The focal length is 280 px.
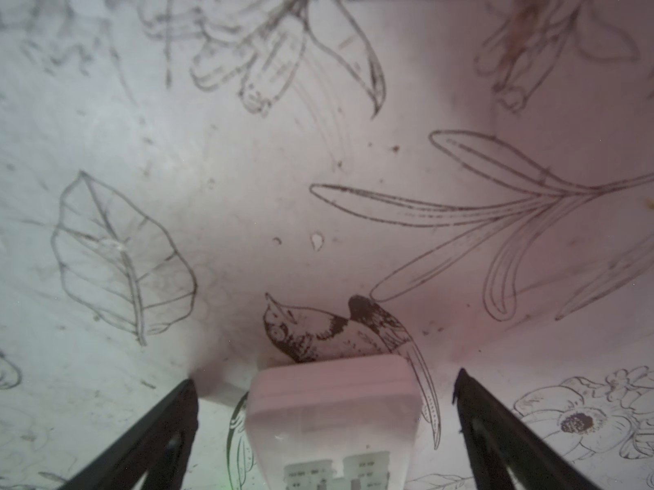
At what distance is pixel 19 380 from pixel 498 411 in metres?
0.14

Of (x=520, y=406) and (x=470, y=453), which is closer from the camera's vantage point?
(x=470, y=453)

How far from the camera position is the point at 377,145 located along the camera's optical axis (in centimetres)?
6.2

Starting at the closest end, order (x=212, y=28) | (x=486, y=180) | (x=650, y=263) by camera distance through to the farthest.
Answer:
(x=212, y=28) → (x=486, y=180) → (x=650, y=263)

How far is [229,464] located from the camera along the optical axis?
0.420 ft

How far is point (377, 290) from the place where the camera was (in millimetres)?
84

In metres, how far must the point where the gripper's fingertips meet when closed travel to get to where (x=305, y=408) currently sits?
0.01

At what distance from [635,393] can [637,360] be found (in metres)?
0.03

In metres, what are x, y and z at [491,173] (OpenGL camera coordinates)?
(0.041, 0.017, -0.068)

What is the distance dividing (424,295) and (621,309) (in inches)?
3.04

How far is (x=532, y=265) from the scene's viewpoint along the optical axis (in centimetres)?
8.5

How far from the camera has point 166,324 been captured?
0.270ft

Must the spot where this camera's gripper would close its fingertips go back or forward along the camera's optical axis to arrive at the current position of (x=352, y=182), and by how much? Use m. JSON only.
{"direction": "back", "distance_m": 0.030}

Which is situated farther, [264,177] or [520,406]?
[520,406]

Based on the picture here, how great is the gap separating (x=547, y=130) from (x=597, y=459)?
0.705 ft

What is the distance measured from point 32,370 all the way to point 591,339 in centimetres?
19.5

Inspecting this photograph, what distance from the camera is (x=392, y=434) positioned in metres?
0.09

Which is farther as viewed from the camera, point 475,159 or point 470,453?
point 470,453

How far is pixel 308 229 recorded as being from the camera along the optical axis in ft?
0.23

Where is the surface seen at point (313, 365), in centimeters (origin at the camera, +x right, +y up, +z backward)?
(-0.4, -3.7, -9.0)

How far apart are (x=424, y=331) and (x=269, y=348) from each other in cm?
5.3

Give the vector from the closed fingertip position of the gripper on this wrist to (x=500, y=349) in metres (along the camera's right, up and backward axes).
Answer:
(0.067, 0.011, -0.010)

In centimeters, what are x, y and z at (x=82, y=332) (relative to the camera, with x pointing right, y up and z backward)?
(-7.1, -2.4, -8.1)

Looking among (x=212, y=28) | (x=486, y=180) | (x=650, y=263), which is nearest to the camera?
(x=212, y=28)

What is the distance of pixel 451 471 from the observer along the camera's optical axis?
0.16m

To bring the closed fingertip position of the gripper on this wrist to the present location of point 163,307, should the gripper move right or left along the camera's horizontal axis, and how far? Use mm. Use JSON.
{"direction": "left", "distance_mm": 45}

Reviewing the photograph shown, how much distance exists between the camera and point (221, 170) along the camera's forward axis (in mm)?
61
